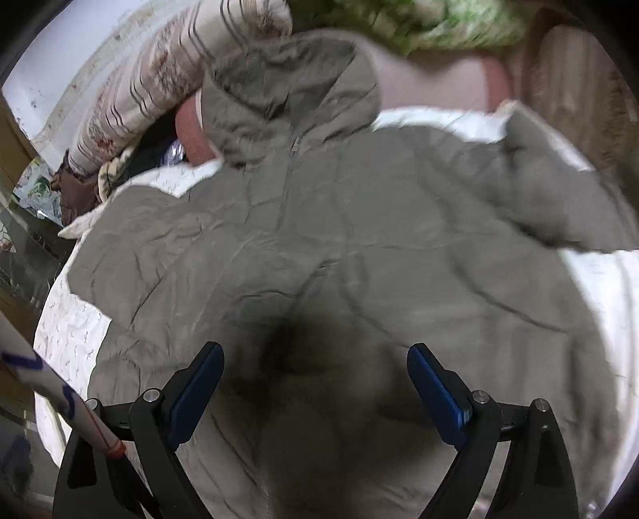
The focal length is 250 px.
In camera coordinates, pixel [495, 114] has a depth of 33cm.
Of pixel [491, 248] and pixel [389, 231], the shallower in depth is pixel [491, 248].
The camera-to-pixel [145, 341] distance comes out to 19cm.
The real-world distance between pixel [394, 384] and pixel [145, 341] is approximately 22cm.
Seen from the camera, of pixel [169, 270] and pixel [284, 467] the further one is pixel [169, 270].
